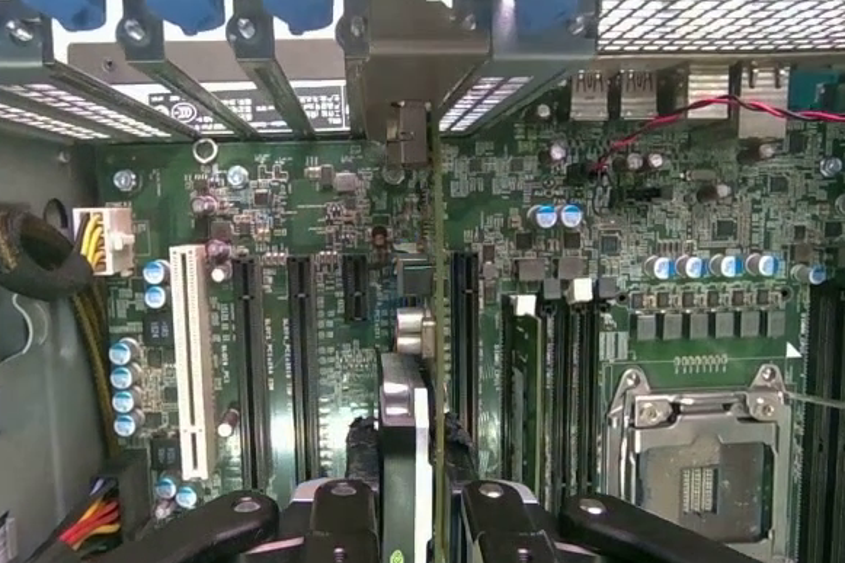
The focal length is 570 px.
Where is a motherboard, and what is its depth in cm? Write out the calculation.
Location: (627, 319)
Endpoints: (109, 286), (805, 342)
Apparent size = sqrt((805 - 109)**2 + (342 - 286)**2) = 698 px
True size ~ 27.3 cm
Depth = focal length * true size / apparent size = 570 * 27.3 / 698 = 22.3 cm
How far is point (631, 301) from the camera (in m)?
0.222
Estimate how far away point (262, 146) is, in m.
0.213
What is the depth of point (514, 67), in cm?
11.3
